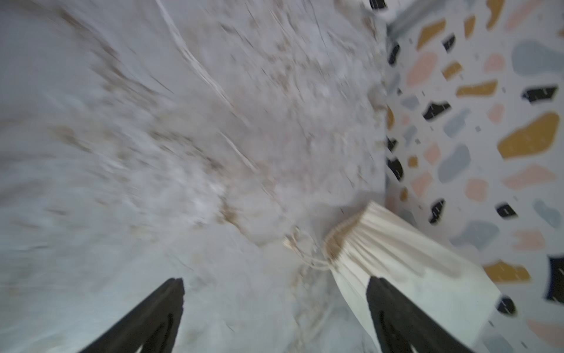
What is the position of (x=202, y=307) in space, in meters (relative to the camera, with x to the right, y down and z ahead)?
(-0.084, 0.137, 0.220)

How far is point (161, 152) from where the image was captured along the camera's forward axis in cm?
21.8

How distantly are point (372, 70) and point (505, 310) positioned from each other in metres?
0.384

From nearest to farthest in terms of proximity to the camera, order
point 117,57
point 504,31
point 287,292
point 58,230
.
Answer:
point 58,230
point 117,57
point 287,292
point 504,31

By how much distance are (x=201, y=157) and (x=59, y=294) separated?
0.168 meters

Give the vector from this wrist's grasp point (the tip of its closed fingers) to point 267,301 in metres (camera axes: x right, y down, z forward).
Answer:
(-0.014, 0.098, 0.155)

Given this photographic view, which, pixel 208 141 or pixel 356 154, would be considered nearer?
pixel 208 141

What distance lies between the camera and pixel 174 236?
8.48 inches

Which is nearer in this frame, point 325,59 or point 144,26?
point 144,26

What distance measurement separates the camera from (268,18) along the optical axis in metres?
0.290

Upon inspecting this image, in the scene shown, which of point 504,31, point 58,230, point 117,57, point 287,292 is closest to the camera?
point 58,230

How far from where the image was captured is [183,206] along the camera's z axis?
0.222 m

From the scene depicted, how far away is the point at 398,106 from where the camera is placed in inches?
16.38

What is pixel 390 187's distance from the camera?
0.408m

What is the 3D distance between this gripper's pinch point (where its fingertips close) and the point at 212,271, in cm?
16.2

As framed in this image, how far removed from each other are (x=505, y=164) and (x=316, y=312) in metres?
0.320

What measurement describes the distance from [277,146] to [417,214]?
28.5 centimetres

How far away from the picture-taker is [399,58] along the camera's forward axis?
1.403 ft

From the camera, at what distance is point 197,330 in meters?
0.216

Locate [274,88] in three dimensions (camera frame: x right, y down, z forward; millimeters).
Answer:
(-5, -116, 283)

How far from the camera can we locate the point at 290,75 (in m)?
0.295

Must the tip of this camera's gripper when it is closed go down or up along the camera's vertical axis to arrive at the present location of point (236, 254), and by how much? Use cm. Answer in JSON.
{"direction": "down", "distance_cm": 3.9}

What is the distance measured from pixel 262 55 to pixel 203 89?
10.0 centimetres

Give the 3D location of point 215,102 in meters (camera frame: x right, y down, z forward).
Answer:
(-0.078, -0.085, 0.246)

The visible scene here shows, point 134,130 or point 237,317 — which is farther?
point 237,317

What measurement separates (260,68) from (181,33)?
0.102 metres

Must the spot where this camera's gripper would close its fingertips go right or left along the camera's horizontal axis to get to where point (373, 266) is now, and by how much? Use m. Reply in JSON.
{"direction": "right", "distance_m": 0.119}
